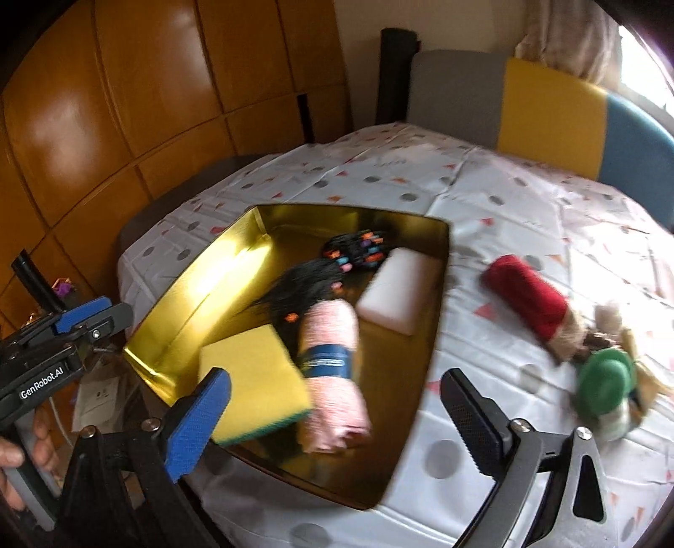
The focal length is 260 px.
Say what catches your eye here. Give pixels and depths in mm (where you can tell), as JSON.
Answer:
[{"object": "white sponge", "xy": [400, 290], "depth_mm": 238}, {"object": "blue band", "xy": [332, 371]}, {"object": "black braided hairpiece", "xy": [307, 287], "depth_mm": 237}, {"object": "red rolled cloth", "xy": [526, 295], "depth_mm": 215}, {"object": "gold tin tray", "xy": [202, 295], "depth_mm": 296}, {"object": "plush toy", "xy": [607, 320]}]

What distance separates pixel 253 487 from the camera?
0.508 ft

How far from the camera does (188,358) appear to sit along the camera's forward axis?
246 millimetres

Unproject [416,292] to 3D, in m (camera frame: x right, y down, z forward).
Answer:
(0.076, -0.002, 0.235)

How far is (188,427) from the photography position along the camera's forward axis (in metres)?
0.070

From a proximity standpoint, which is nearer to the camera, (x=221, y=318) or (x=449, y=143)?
(x=221, y=318)

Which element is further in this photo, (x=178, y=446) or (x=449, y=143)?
(x=449, y=143)

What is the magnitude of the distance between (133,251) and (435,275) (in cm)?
61.0

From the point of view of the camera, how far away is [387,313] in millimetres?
223

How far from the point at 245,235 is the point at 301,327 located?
20.0 cm

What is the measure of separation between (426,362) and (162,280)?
393mm

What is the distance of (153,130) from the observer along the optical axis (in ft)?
1.895

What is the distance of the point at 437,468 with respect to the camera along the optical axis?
0.489 ft

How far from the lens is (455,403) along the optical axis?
0.308 feet

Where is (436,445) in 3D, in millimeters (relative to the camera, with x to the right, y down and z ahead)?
(76, 115, 161)

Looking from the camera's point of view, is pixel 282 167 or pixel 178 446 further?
pixel 282 167

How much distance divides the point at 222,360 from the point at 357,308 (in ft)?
0.438

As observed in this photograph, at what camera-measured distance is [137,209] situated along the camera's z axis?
66.5cm
